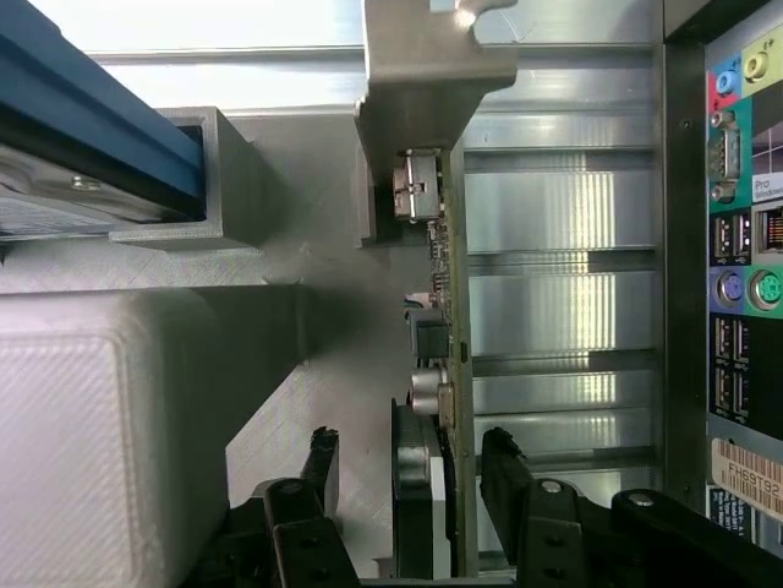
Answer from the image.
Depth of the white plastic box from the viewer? ~1.6 inches.
